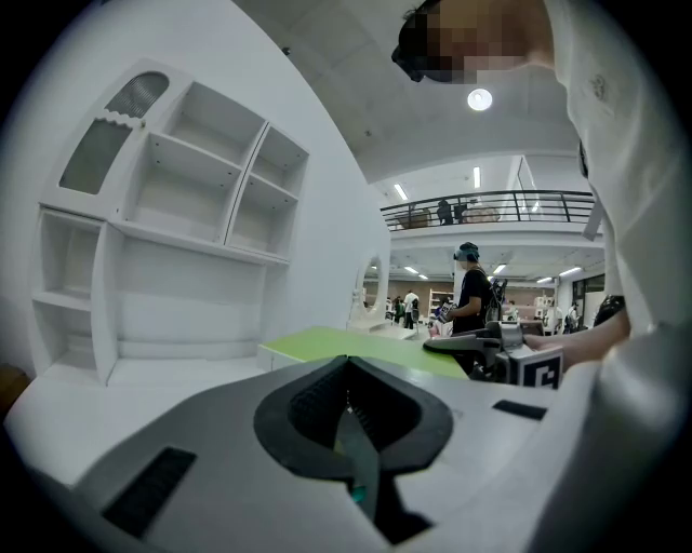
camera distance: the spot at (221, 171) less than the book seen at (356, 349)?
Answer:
no
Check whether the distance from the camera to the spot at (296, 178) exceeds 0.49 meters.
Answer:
yes
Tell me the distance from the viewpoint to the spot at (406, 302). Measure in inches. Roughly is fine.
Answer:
219 inches
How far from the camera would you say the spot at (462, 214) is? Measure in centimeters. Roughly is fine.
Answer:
356 centimeters
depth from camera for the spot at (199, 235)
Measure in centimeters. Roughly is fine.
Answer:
58 centimeters
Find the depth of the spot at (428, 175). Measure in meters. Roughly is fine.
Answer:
4.34 meters
